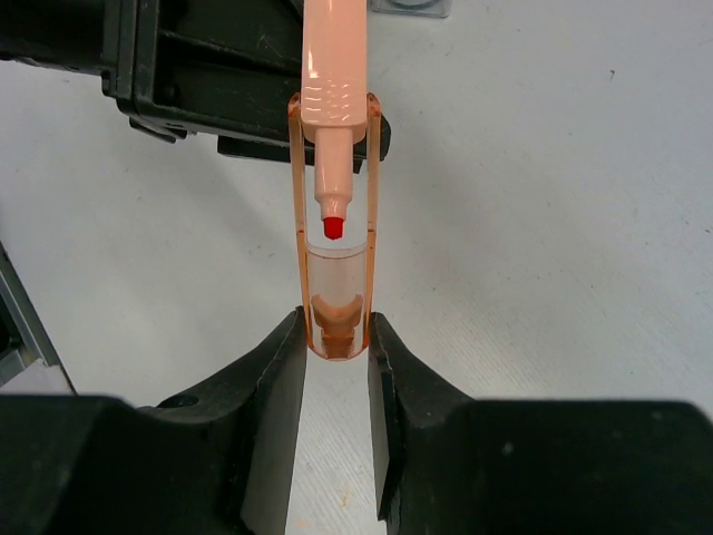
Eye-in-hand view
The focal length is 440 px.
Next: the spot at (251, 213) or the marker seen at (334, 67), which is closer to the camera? marker seen at (334, 67)
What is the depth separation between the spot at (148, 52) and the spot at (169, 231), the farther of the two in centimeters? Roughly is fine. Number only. 27
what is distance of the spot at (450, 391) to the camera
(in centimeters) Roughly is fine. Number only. 8
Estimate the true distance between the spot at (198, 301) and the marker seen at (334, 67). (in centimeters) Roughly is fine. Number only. 30
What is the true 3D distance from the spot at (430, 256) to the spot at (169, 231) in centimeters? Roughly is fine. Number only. 23
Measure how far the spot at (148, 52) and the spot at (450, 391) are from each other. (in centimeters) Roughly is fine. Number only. 12
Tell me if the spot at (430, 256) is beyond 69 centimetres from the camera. no
